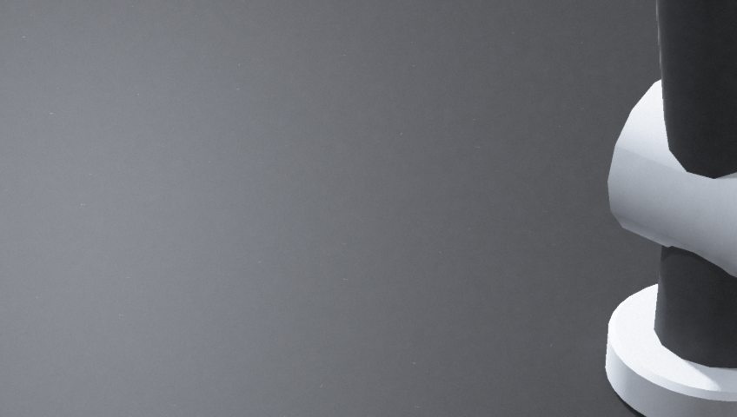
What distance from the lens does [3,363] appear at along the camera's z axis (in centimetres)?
118.3

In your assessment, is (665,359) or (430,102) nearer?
(665,359)

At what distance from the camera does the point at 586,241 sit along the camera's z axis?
1.320 metres

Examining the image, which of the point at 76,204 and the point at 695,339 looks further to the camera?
the point at 76,204

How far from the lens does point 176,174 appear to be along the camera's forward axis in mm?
1407

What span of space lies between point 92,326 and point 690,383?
0.402 m

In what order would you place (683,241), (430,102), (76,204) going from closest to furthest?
(683,241)
(76,204)
(430,102)

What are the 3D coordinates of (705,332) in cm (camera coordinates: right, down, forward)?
(20.7, 7.6, 111.1)

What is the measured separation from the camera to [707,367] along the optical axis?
1.121 metres

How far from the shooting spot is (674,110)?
3.422 feet

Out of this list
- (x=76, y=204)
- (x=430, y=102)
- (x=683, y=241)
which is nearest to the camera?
(x=683, y=241)

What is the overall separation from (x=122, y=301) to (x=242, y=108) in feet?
0.998

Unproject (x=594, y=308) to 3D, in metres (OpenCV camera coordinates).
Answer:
(0.155, 0.069, 1.242)

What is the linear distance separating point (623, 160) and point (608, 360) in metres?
0.144

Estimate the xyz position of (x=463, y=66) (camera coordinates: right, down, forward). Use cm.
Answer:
(8.3, -12.4, 157.9)

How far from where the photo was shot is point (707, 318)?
1106mm

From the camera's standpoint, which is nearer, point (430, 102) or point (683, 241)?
point (683, 241)

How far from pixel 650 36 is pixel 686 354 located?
0.570 m

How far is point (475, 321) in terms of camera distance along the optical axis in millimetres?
1229

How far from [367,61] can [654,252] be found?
38.4 cm

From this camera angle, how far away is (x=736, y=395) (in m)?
1.098

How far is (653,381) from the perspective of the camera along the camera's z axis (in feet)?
3.653

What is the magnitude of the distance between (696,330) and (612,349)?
61mm
